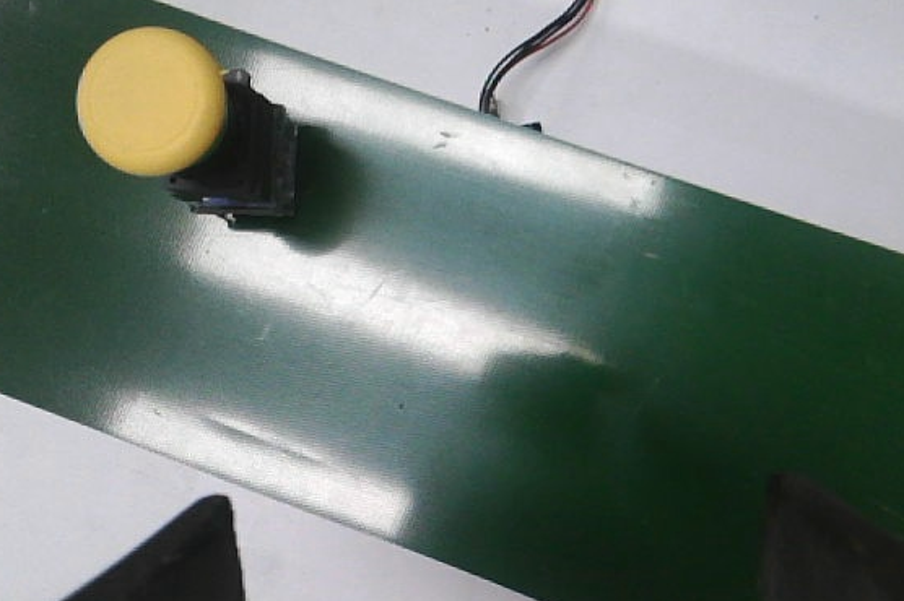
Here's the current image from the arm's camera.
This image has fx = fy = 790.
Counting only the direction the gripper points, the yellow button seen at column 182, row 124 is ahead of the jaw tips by 0.11 metres.
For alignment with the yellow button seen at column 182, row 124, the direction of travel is left.
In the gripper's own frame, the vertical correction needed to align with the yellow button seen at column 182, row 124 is 0.05 metres up.
